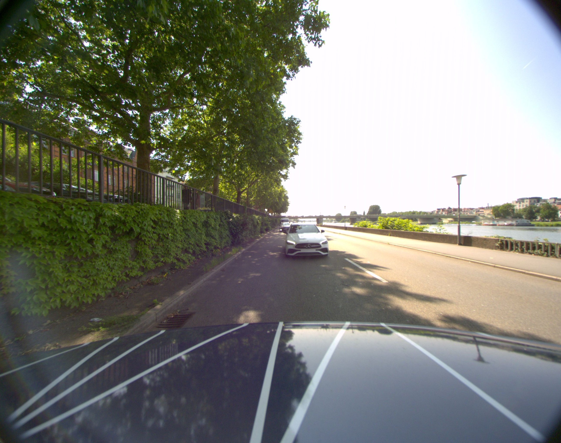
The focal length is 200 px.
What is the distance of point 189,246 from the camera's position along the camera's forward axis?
21.8 feet

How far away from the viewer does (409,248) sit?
1118 centimetres

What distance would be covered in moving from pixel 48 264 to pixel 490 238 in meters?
15.4

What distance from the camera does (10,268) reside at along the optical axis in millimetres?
2459

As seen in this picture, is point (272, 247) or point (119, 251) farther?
point (272, 247)

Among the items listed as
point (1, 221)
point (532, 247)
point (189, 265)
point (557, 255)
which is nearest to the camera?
point (1, 221)

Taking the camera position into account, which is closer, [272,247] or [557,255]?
[557,255]

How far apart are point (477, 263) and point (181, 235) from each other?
10.5m

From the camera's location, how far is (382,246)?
12601mm

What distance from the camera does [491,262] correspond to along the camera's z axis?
7266 millimetres

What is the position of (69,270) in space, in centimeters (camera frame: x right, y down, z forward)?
(-337, 74, 313)

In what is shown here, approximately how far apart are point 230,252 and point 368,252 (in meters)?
7.09

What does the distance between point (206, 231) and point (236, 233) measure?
342cm

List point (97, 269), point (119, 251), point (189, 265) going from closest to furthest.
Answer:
1. point (97, 269)
2. point (119, 251)
3. point (189, 265)

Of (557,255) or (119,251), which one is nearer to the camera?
(119,251)

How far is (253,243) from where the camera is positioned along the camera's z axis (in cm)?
1427

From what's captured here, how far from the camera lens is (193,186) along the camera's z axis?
25.8m

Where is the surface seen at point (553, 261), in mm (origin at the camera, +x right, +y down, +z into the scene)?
(9918, 1362, 7180)

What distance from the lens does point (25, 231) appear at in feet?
8.25

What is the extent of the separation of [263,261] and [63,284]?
604 centimetres

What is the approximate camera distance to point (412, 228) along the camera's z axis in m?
16.8

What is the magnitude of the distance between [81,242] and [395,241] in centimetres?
1668

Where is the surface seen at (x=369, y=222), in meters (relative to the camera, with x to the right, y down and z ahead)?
(12.61, -0.16, 28.18)
